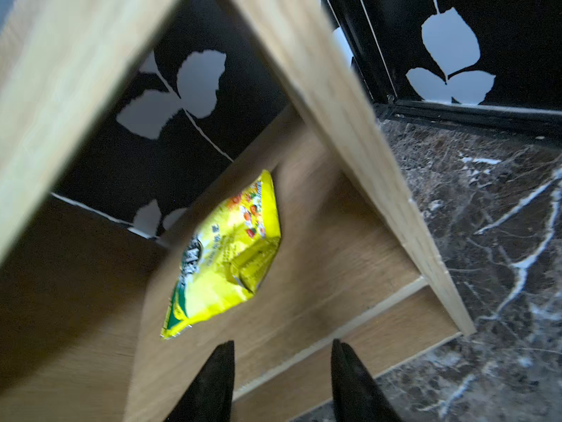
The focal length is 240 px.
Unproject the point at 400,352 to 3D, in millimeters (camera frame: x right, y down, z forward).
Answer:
(123, 135, 240)

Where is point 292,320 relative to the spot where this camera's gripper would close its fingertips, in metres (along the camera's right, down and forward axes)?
(0.008, 0.016, 0.065)

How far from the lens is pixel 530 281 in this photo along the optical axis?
0.724 feet

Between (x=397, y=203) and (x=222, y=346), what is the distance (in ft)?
0.257

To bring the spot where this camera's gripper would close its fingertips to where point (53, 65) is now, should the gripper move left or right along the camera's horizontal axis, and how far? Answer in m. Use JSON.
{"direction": "left", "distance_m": 0.043}

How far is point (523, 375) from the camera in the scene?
0.197 meters

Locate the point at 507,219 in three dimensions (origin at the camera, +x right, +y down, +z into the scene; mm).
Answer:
(242, 9, 253)

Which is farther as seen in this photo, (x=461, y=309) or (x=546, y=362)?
(x=546, y=362)

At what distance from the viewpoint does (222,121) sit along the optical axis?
38.5 cm

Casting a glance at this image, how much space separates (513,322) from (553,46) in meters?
0.282

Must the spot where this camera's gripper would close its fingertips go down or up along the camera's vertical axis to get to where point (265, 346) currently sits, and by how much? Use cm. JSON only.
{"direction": "down", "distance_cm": 3.6}

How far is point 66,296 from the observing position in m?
0.224

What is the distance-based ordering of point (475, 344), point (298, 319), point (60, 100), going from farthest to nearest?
point (475, 344) → point (298, 319) → point (60, 100)

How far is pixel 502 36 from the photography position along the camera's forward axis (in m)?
0.292

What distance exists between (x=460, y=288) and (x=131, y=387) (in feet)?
1.155

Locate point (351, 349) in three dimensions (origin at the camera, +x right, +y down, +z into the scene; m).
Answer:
(0.025, 0.046, 0.084)

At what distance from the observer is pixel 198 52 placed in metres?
0.335

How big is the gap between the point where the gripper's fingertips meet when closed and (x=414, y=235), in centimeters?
6.9

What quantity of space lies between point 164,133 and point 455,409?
45.6cm

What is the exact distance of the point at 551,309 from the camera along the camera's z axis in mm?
205

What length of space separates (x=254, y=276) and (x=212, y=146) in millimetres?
269

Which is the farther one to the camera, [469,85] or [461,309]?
[469,85]

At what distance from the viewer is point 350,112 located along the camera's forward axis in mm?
57

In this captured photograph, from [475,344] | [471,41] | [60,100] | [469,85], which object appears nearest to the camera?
[60,100]

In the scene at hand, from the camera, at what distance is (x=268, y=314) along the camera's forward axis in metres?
0.174

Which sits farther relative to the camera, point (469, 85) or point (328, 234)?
point (469, 85)

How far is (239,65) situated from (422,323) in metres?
0.397
